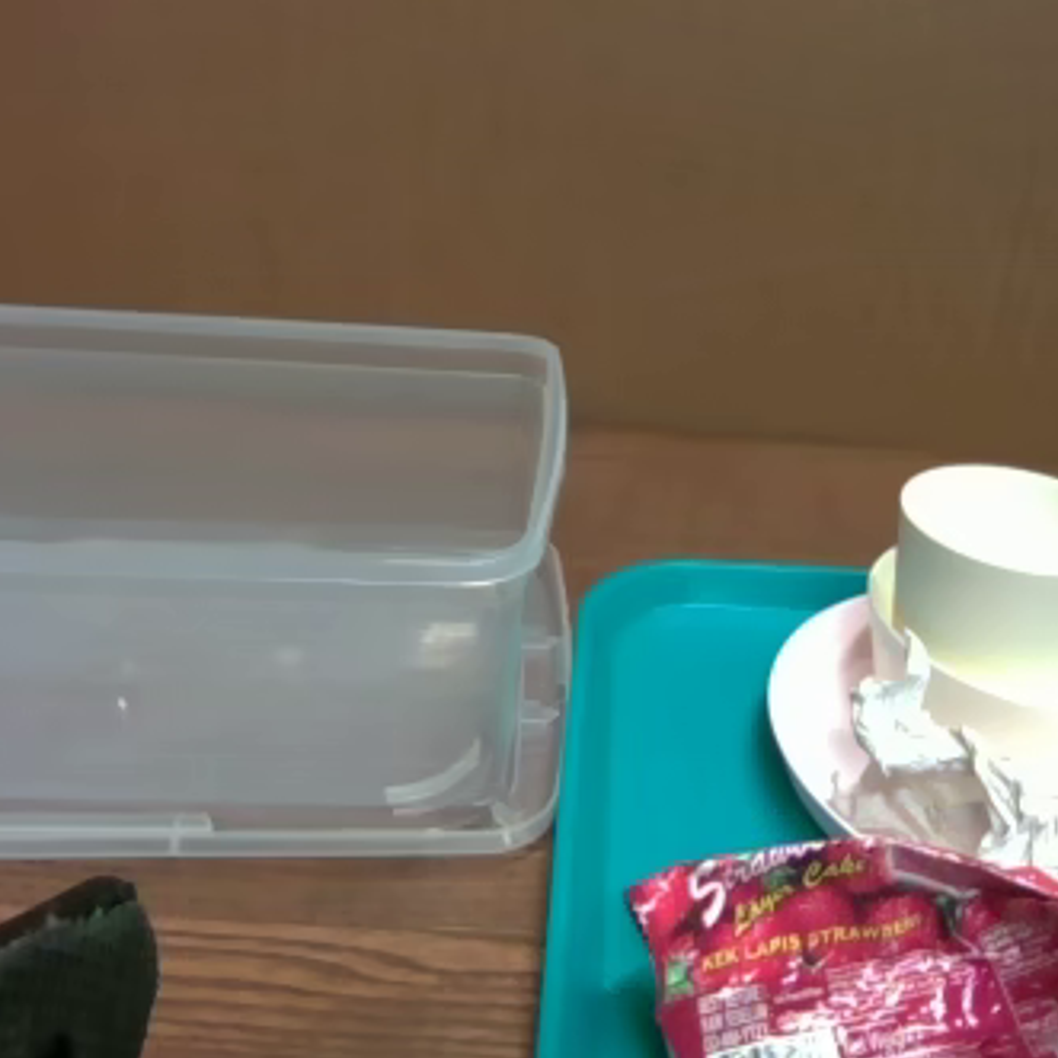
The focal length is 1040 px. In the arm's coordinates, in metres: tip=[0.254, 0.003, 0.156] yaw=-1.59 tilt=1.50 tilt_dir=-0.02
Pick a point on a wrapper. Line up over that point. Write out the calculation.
Wrapper: at (858, 954)
Spot straight below the gripper: below the picture
Error right in the picture: about 0.064 m
Error up in the picture: about 0.114 m
Picture right, in the arm's axes = (cos(yaw), sin(yaw)) = (cos(-1.59), sin(-1.59)) = (-0.019, -1.000)
Picture up, in the arm's axes = (-sin(yaw), cos(yaw)) = (1.000, -0.019)
Move = error right * picture right + error up * picture up = 0.064 * (-0.019, -1.000) + 0.114 * (1.000, -0.019) = (0.113, -0.066) m
Goal = tip + move = (0.254, 0.003) + (0.113, -0.066) = (0.367, -0.063) m
Distance to move = sqrt(0.113^2 + (-0.066)^2) = 0.131 m
Lined up before the move (within 0.02 m)? 0.131 >= 0.02, so no
